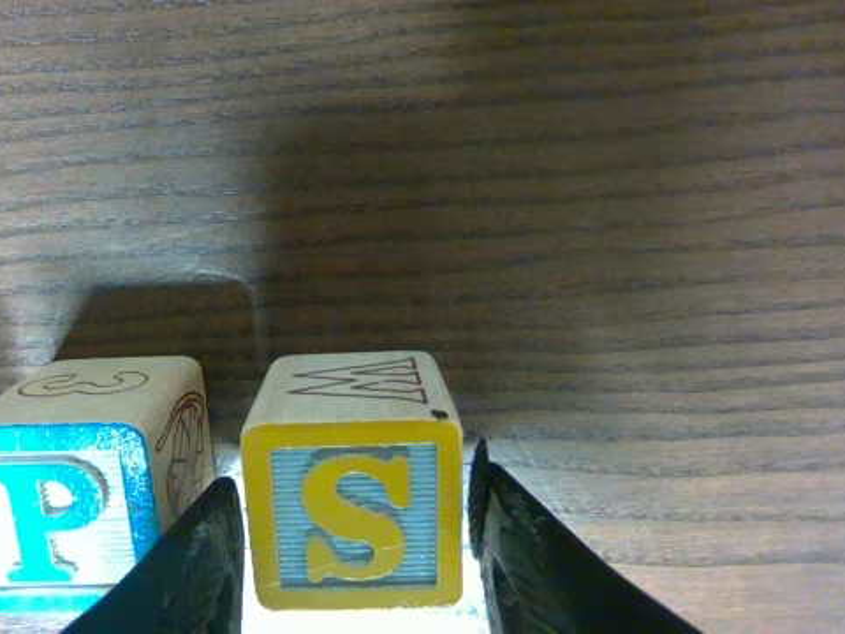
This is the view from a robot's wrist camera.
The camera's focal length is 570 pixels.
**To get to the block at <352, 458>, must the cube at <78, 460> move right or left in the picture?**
right

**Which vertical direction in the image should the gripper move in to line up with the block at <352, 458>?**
up

